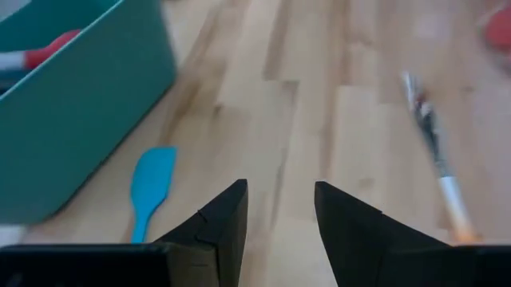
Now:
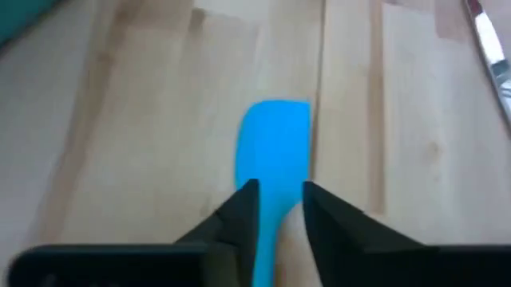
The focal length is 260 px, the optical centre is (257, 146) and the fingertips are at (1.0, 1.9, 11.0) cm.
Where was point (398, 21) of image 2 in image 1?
[349, 96]
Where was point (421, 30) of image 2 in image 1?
[365, 101]
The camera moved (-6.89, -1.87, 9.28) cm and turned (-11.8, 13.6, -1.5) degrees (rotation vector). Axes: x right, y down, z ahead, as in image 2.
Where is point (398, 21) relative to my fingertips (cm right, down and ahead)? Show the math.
Match in image 1: (349, 96)
Lens distortion: small
With the camera's turn undone = (349, 96) rotated by (11.8, -13.6, 1.5) degrees = (289, 43)
Parallax in x = 289 − 398 = -109 px
Pixels from centre = 289 − 257 = 32 px
Depth = (focal length × move right − pixels from centre × move ahead) / parallax = (260 × (-6.89) − 32 × 9.28) / (-109) = (-1791.4 − 296.96) / (-109) = -2088.36 / (-109) = 19.2 cm
Right of the camera ≈ 10.6 cm
Down from the camera ≈ -9.4 cm
Offset = (right, down, depth) − fingertips = (10.6, -9.4, 19.2) − (1.0, 1.9, 11.0) = (9.6, -11.3, 8.2) cm
Would the fingertips close on that exact spot? no
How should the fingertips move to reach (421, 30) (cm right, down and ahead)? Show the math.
Match in image 1: (365, 101)
Lens distortion: small
With the camera's turn undone = (365, 101) rotated by (11.8, -13.6, 1.5) degrees = (304, 50)
Parallax in x = 304 − 421 = -117 px
Pixels from centre = 304 − 257 = 47 px
Depth = (focal length × move right − pixels from centre × move ahead) / parallax = (260 × (-6.89) − 47 × 9.28) / (-117) = (-1791.4 − 436.16) / (-117) = -2227.56 / (-117) = 19.0 cm
Right of the camera ≈ 12.1 cm
Down from the camera ≈ -8.6 cm
Offset = (right, down, depth) − fingertips = (12.1, -8.6, 19.0) − (1.0, 1.9, 11.0) = (11.1, -10.5, 8.0) cm
Would the fingertips close on that exact spot? no
